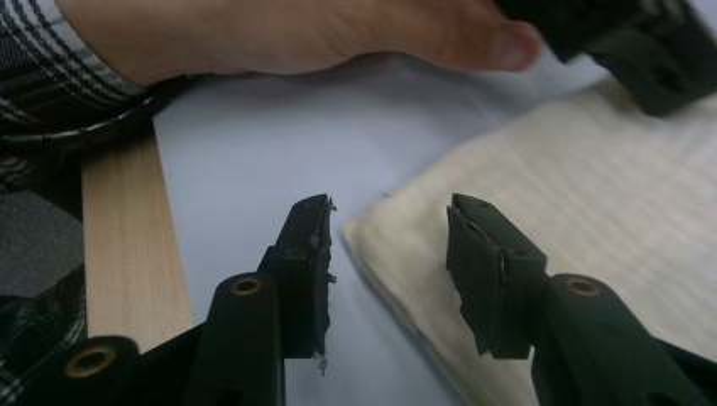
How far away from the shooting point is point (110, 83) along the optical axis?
153 millimetres

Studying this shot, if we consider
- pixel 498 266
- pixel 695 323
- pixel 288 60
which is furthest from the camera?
pixel 288 60

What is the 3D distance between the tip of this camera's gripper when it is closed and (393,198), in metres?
0.021

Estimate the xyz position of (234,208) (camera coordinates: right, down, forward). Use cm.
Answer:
(-4.8, 0.2, 14.3)

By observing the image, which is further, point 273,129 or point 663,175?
point 273,129

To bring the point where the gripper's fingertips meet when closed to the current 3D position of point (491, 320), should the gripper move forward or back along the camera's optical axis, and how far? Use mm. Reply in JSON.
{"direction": "back", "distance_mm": 40}

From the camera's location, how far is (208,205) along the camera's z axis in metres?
0.145

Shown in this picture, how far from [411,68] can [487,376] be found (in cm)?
12.6

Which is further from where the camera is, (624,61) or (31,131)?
(31,131)

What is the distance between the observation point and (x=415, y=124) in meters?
0.148

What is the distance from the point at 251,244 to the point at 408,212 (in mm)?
58

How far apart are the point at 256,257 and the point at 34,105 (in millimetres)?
115

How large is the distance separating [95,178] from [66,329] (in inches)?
4.38

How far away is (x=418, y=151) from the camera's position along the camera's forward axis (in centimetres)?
14.2

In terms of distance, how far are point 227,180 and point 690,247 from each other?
15.9cm

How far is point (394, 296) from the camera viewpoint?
116 mm

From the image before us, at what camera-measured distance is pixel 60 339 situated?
0.719 feet

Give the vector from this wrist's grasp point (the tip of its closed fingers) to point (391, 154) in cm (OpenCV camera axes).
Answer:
(0.4, -2.5, 3.1)

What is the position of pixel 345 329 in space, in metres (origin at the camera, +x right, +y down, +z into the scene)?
(-0.004, 0.040, 0.116)

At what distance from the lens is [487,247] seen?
2.90 inches

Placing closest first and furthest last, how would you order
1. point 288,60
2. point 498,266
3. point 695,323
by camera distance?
point 498,266
point 695,323
point 288,60

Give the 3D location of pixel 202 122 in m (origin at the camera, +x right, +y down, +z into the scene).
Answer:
(-0.070, -0.036, 0.165)

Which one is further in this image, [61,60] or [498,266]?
[61,60]

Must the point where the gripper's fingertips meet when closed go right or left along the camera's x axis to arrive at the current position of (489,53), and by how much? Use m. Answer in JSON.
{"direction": "right", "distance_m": 0.032}

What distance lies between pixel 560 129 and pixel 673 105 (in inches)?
1.30

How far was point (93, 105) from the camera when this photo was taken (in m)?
0.161

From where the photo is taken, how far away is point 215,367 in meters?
0.050
